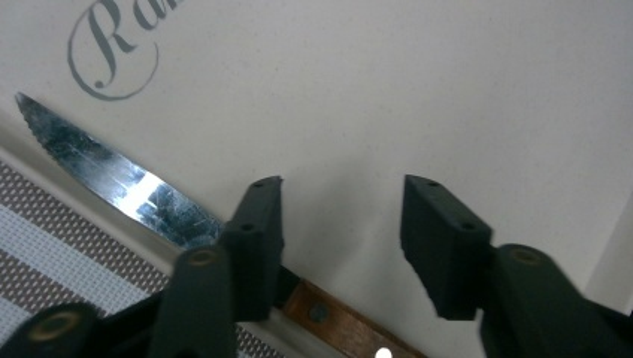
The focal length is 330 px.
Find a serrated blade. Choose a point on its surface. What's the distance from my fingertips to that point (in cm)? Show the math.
Where the fingertips would meet: pixel (344, 200), depth ≈ 11.4 cm
Serrated blade: pixel (124, 184), depth ≈ 11.1 cm
Forward = object depth − fingertip depth = 11.1 − 11.4 = -0.3 cm
Right of the fingertips ≈ -7.5 cm
Down from the fingertips ≈ -0.6 cm
Straight-line distance = √(forward² + right² + down²) = √((-0.3)² + (-7.5)² + (-0.6)²) = 7.5 cm
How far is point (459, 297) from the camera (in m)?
0.073
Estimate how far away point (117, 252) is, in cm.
10.9
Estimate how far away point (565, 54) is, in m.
0.154
